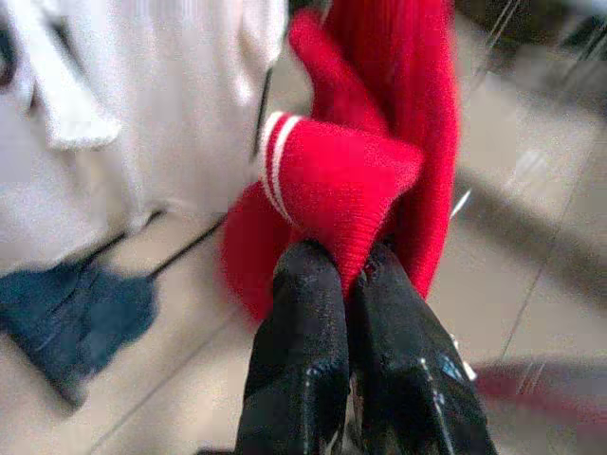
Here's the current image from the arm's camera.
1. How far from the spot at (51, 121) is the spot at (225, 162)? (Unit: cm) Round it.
52
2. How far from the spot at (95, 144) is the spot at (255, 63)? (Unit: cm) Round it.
37
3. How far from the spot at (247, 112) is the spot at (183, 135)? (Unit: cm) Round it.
15
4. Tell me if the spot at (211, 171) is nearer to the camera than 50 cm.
No
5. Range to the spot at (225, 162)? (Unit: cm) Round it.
94
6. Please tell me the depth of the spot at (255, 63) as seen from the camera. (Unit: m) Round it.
0.72
